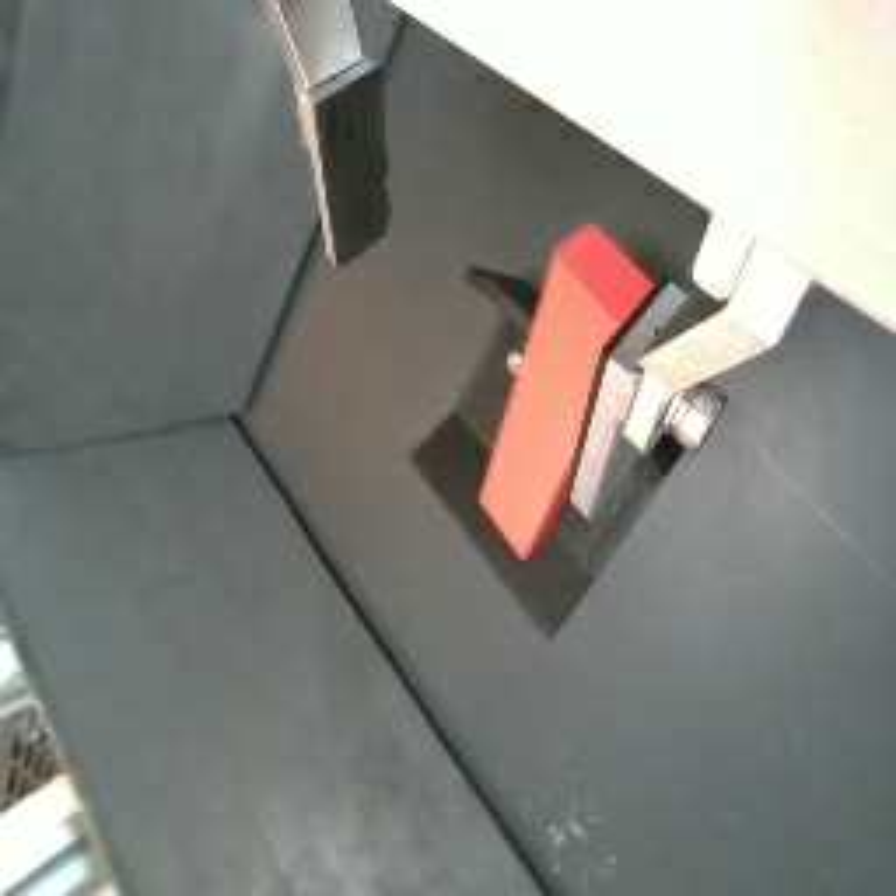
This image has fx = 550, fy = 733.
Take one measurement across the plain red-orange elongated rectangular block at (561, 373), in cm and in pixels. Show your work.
Real size ≈ 14.5 cm
Edge pixels: (500, 526), (612, 247)
Apparent size = √((612 - 500)² + (526 - 247)²) = 301 px
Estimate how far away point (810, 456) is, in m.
0.270
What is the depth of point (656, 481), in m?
0.239
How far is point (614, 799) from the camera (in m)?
0.339
